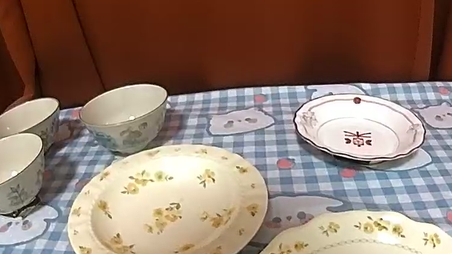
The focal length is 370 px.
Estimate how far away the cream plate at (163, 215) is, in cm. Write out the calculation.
Real size: about 20.2 cm
Opposite edges: (69, 238), (266, 189)
Size in pixels = sqrt((266 - 69)^2 + (238 - 189)^2) = 203 px
Depth = focal length * real size / size in pixels = 370 * 20.2 / 203 = 36.8 cm
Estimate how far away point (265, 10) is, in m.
0.558
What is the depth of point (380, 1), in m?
0.534
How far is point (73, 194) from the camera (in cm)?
44.3
